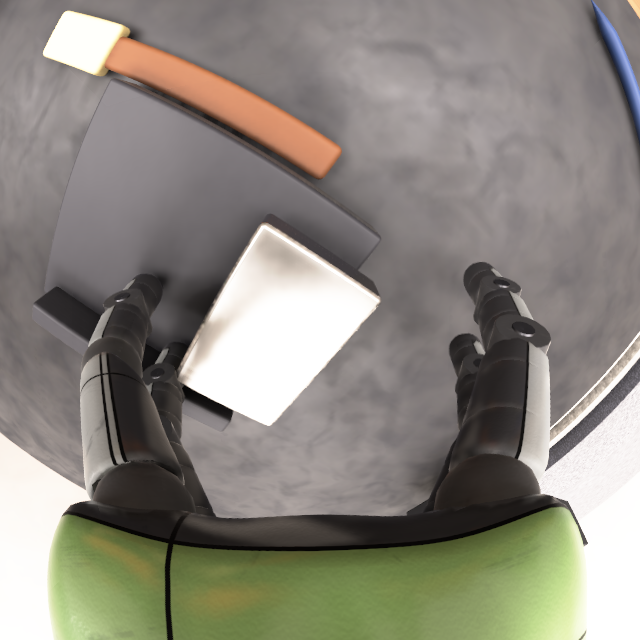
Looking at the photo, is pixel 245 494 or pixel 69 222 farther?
pixel 245 494

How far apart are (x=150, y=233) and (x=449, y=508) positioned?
140mm

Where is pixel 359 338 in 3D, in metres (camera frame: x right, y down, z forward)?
(0.022, 0.010, 0.175)

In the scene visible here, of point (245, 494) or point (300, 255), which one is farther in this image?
point (245, 494)

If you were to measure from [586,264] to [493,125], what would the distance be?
11.3cm

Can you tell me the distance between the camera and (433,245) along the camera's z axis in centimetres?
14.9

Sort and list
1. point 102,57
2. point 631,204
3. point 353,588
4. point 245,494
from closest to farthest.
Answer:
point 353,588 < point 102,57 < point 631,204 < point 245,494

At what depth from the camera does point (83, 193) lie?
107 mm

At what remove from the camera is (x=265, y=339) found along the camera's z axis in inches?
4.56

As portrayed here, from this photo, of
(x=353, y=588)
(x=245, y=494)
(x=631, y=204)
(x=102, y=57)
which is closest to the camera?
(x=353, y=588)

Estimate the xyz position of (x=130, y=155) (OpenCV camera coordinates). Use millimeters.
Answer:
(-79, -68, 102)

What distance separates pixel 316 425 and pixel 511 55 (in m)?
0.25

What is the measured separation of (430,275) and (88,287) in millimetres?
178

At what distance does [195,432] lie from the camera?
0.21 metres

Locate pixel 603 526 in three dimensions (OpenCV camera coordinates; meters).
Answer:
(1.414, 1.030, 0.867)

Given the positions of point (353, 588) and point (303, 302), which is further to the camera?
point (303, 302)

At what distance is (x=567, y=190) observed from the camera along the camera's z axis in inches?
5.16

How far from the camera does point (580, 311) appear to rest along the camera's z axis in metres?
0.17

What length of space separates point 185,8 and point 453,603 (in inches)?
7.83

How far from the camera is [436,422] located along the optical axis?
21.4cm

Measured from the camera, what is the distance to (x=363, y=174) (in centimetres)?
13.2

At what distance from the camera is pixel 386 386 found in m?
0.19

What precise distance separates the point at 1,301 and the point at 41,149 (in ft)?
0.42
